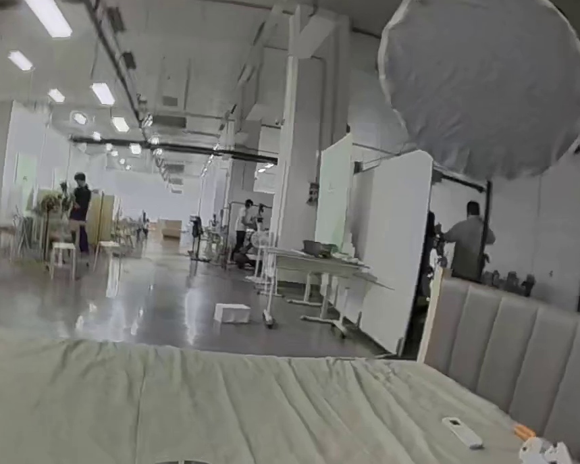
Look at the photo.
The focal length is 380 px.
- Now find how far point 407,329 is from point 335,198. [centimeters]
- It comes to 204cm.
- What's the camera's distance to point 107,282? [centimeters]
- It's roughly 457cm from the lens.
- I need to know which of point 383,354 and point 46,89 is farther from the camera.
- The more distant is point 46,89.
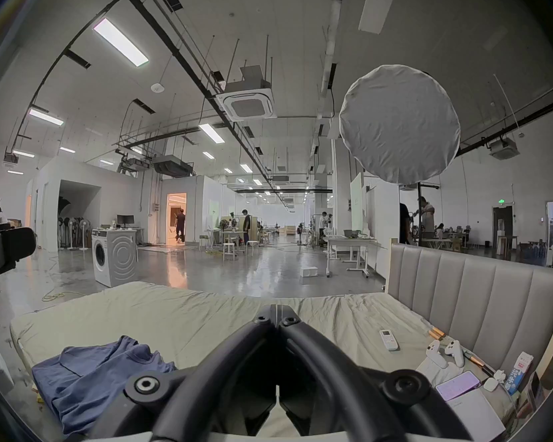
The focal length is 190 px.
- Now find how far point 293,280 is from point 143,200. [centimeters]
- It comes to 732cm.
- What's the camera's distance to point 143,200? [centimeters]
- It's roughly 683cm from the lens.
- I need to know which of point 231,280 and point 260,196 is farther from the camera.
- The more distant is point 260,196.
